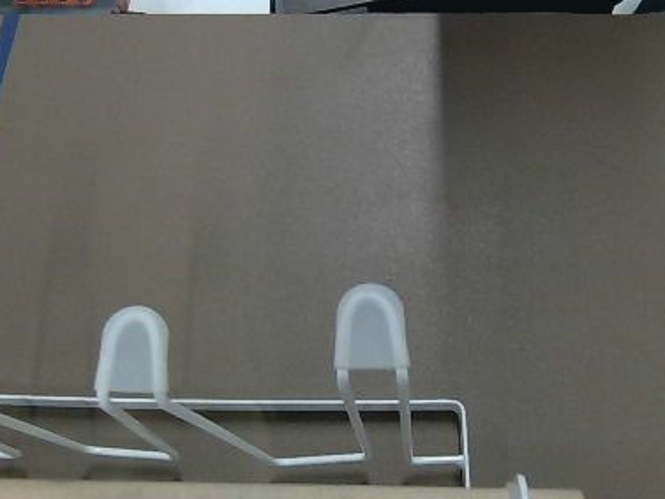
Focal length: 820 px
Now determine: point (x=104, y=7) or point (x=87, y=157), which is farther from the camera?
Between point (x=104, y=7) and point (x=87, y=157), the greater distance from the camera belongs to point (x=104, y=7).
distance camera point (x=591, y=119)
The distance from the camera to point (x=591, y=119) is 43.4 cm.
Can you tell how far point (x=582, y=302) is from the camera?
Point (x=582, y=302) appears at a camera distance of 39.3 cm.
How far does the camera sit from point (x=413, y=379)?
Point (x=413, y=379) is at a depth of 38.2 cm.
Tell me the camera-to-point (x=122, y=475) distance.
The range from the camera to point (x=122, y=475) is 36.9 cm.
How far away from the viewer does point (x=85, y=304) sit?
The distance from the camera to point (x=85, y=304) is 40.7 cm.
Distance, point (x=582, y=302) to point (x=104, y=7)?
The straight-line distance between point (x=582, y=302) and point (x=104, y=7) is 39.1 cm.
